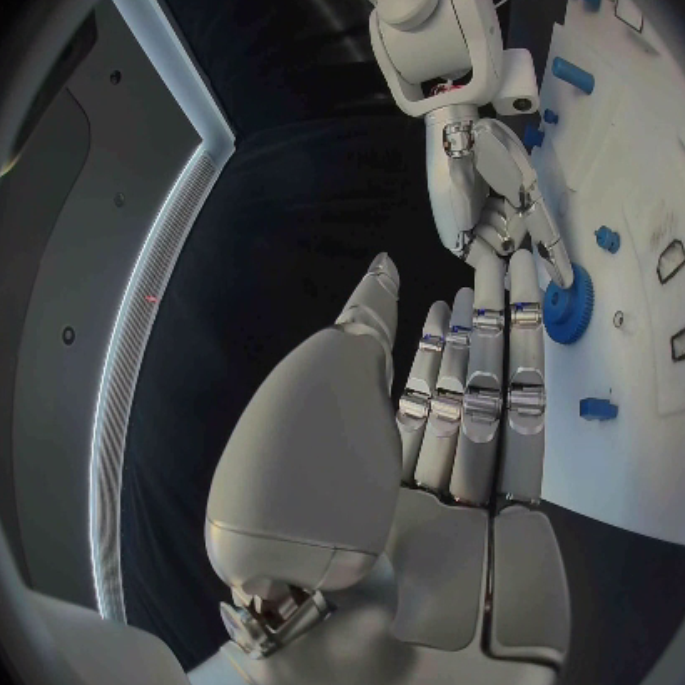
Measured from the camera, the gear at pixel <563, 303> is 13.7 cm away.
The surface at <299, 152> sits 95.4 cm from the camera.
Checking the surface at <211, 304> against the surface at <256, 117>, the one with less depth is the surface at <211, 304>.
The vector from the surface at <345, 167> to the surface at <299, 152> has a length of 31.2 cm.
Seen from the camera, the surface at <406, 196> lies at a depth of 67.8 cm.
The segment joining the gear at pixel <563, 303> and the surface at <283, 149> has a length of 128.1 cm.
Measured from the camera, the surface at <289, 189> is 89.5 cm away.
